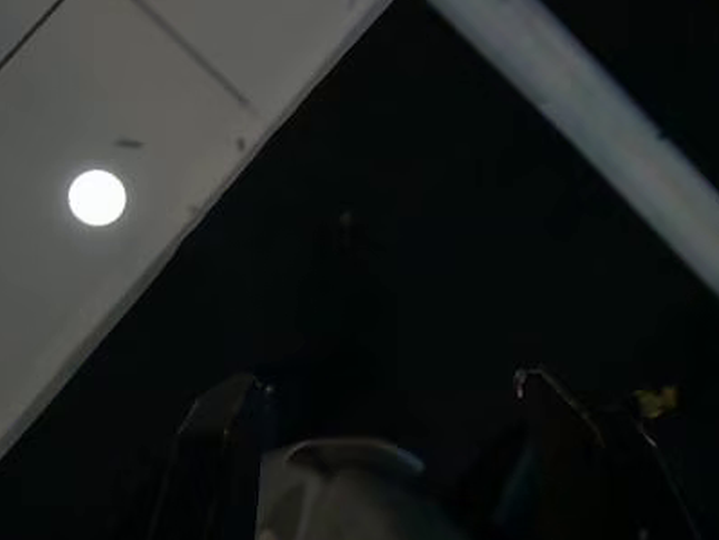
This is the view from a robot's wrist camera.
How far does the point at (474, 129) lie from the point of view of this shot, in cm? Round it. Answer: 66
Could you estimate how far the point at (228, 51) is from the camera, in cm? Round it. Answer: 61
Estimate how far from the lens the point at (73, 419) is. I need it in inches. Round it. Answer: 24
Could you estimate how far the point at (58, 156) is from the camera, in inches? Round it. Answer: 24
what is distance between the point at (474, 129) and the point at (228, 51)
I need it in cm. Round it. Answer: 22
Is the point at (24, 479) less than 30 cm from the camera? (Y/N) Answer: N
